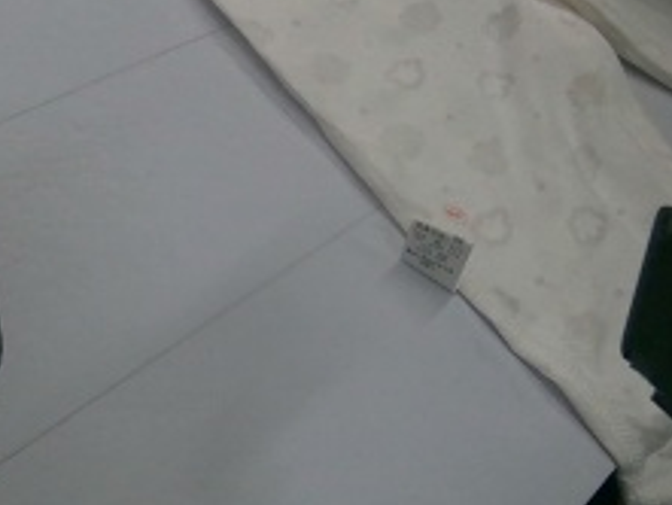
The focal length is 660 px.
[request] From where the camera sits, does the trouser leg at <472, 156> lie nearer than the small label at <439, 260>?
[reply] no
